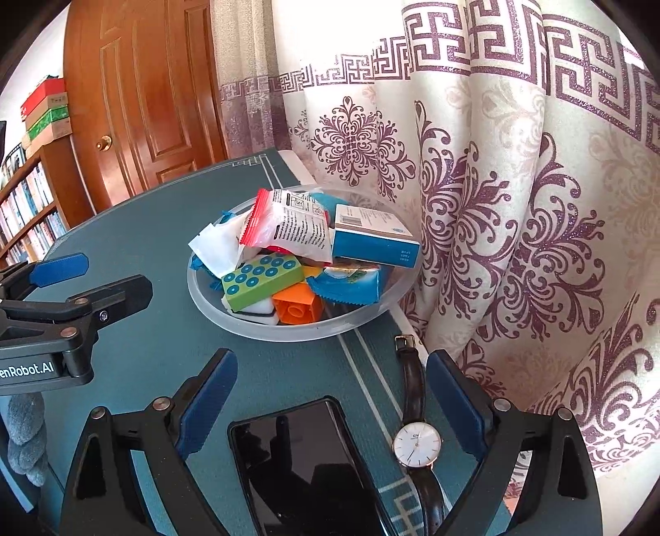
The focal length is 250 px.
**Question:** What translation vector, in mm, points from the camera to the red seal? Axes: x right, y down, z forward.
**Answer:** (-29, -37, 171)

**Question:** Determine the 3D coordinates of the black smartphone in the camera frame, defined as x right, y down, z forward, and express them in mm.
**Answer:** (-15, 110, 119)

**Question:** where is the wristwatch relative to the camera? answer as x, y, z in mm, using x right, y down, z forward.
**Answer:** (53, 103, 123)

